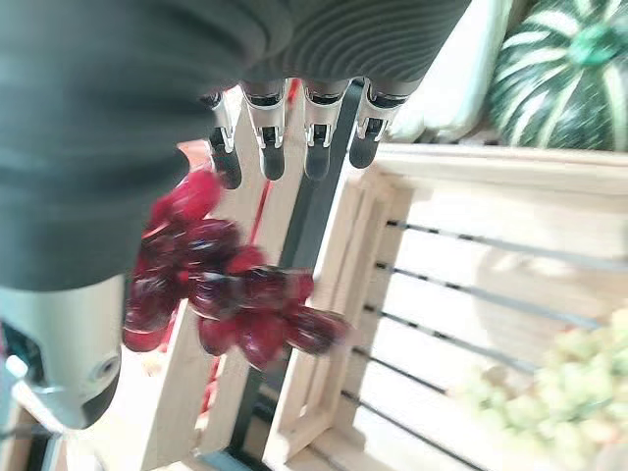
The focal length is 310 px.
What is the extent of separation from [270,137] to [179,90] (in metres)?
0.10

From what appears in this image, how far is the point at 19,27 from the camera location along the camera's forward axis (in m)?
0.04

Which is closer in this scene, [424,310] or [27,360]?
[27,360]

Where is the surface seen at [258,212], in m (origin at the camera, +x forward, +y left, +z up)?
(0.430, 0.053, 0.051)

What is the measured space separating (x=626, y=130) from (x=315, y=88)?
376 millimetres

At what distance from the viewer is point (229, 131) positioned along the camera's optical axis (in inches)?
5.31

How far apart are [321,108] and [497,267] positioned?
1.395 feet

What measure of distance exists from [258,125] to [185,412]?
0.41 meters

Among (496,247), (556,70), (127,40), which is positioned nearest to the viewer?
(127,40)

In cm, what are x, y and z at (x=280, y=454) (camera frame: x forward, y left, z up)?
(44.3, 2.4, -28.9)

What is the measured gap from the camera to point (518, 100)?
38.1 centimetres

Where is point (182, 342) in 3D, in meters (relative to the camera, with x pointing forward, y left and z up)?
(0.393, 0.144, -0.117)

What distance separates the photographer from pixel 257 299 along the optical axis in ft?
0.43

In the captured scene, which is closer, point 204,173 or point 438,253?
point 204,173

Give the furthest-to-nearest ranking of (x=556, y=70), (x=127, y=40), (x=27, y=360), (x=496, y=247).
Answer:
(x=496, y=247), (x=556, y=70), (x=27, y=360), (x=127, y=40)

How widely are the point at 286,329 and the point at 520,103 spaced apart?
1.374 ft

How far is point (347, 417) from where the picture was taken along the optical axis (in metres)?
0.55

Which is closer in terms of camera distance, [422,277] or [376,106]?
[376,106]

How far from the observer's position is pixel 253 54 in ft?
0.21

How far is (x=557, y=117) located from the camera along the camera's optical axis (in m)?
0.34

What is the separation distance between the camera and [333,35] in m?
0.07

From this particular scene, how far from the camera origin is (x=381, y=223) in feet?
1.79

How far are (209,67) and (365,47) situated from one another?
0.04 m
